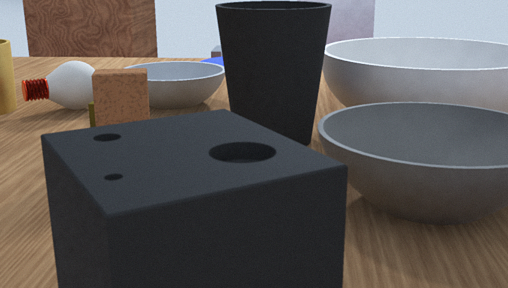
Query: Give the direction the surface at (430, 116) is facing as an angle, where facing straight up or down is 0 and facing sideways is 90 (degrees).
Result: 69°
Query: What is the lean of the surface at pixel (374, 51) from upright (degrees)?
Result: 6°
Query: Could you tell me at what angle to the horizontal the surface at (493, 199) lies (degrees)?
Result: 54°
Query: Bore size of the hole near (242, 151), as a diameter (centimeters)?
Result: 1.7 cm
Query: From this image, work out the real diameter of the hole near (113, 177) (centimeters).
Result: 0.4 cm
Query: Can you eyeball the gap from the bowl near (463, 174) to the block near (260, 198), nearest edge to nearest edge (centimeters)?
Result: 7.1 cm
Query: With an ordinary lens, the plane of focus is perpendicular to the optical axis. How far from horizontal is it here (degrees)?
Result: 73°
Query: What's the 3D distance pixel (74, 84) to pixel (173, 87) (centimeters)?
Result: 7.6 cm
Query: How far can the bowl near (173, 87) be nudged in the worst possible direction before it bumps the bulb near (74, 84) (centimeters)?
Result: 1.5 cm
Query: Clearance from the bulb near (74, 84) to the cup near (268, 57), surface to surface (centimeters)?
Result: 12.8 cm
